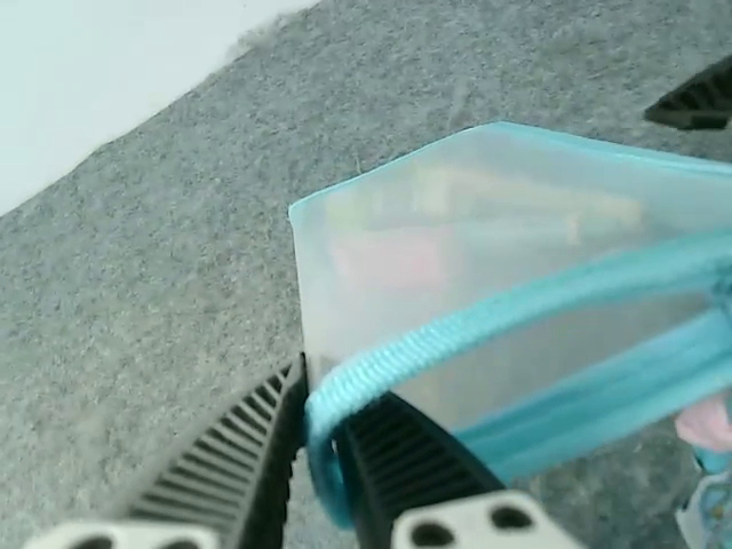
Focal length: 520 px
<question>Which has more distance from the camera: the spot at pixel (x=494, y=514) or the spot at pixel (x=352, y=389)? Answer in JSON.</question>
<answer>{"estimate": "spot at pixel (x=352, y=389)"}</answer>
<question>With the spot at pixel (x=278, y=405) as zero, what's the depth of the spot at pixel (x=235, y=84)? I need it in cm. Answer in JSON.</question>
<answer>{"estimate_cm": 25.2}</answer>
<question>What's the distance to the spot at pixel (x=263, y=415) from the camera position? I need it in cm. Answer in JSON.</question>
<answer>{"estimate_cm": 9.8}</answer>
<question>Between the spot at pixel (x=278, y=405) and the spot at pixel (x=494, y=514), how far is it? I need it in cm. Answer in JSON.</question>
<answer>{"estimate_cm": 4.5}</answer>
